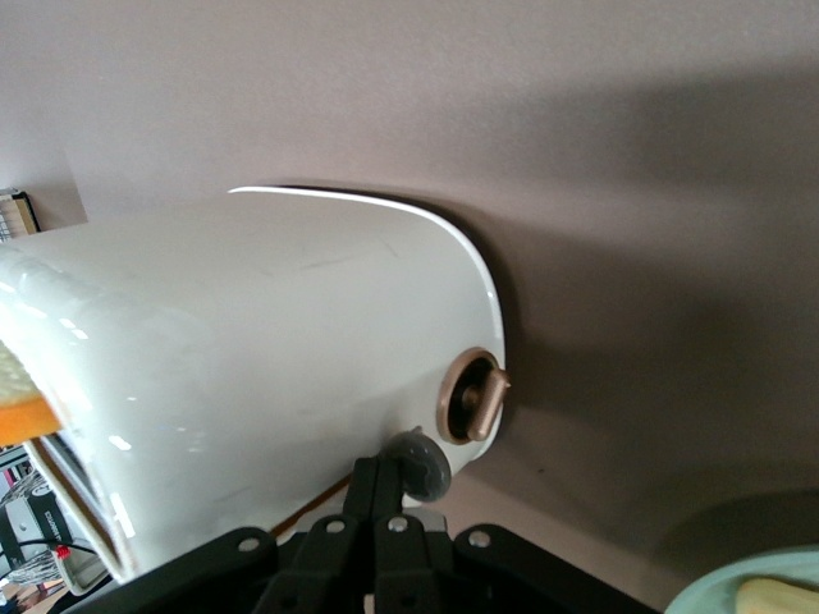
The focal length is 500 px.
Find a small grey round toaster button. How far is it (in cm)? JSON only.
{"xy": [422, 466], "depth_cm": 15.3}
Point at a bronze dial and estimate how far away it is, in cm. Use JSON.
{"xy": [475, 397], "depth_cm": 19.4}
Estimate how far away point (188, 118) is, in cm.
35.6
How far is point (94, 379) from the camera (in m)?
0.120
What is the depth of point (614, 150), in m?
0.172
